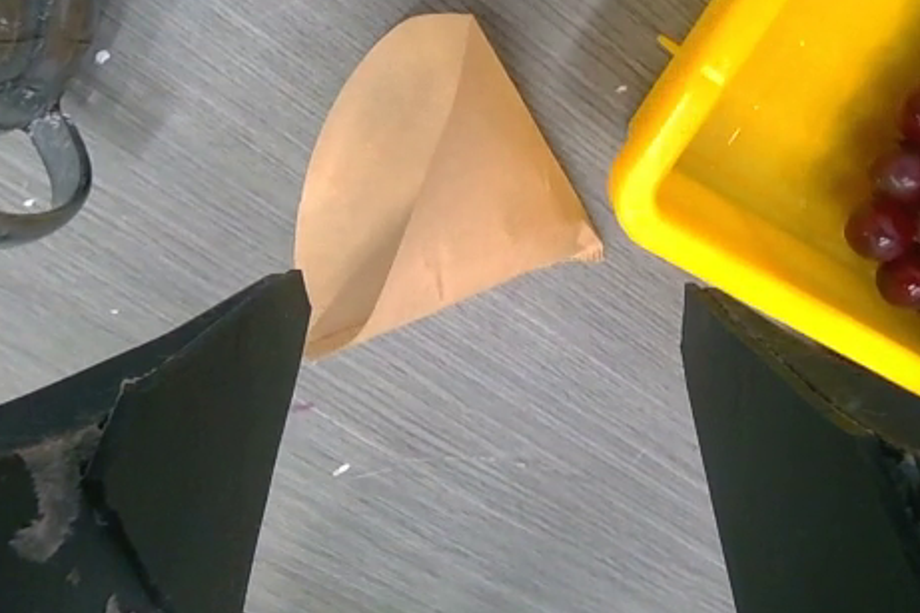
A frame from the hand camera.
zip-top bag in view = False
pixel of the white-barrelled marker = Not in frame
